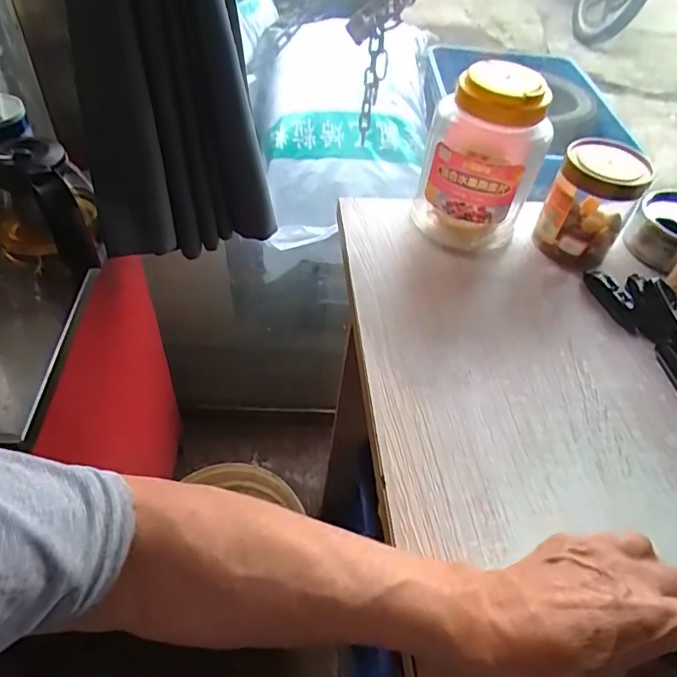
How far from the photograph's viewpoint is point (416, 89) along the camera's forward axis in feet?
5.331

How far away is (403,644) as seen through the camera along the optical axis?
0.952ft

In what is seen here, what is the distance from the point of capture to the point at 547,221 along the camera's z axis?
57.9cm

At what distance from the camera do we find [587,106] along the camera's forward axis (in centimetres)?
122.3

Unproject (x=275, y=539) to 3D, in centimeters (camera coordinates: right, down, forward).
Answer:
(-3.7, 11.7, 30.8)

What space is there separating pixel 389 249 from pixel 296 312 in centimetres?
77.8

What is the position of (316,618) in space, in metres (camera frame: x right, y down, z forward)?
(-0.012, 0.157, 0.296)

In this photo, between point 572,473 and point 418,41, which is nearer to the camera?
point 572,473

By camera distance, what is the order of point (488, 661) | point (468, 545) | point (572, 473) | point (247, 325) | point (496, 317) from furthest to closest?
point (247, 325)
point (496, 317)
point (572, 473)
point (468, 545)
point (488, 661)

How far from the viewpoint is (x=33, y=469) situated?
0.280 m

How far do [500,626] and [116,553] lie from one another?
8.25 inches

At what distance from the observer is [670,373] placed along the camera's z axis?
486mm

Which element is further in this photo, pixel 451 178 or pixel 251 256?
pixel 251 256

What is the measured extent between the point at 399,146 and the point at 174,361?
0.798m

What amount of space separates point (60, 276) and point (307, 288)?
0.740 meters

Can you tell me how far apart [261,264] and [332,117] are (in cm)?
36.0

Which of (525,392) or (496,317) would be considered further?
(496,317)

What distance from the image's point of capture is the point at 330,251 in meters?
1.149

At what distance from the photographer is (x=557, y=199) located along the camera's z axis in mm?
563

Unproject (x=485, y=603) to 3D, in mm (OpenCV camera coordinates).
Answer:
(81, 146, 291)

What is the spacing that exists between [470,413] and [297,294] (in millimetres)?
879

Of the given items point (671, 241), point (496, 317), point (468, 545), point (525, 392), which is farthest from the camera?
point (671, 241)

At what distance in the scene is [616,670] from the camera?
0.900 feet
